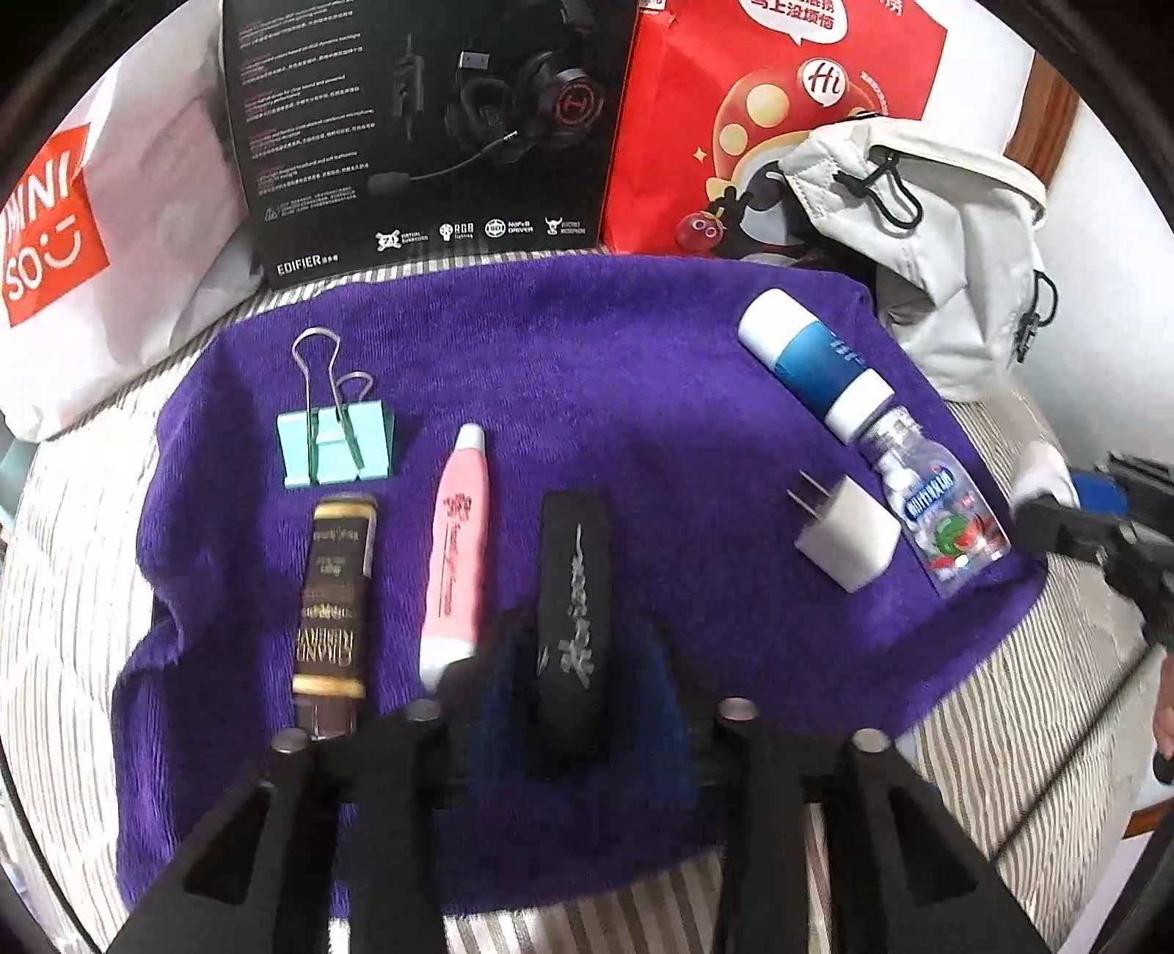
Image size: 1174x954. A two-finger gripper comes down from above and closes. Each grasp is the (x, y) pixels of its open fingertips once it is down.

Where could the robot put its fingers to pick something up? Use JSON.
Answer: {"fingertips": [[754, 507], [905, 581]]}

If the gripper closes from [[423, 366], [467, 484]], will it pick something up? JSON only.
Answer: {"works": false, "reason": "misses"}

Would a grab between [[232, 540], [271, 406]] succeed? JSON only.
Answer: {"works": false, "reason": "misses"}

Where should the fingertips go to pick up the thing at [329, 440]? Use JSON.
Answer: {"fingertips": [[319, 396], [327, 525]]}

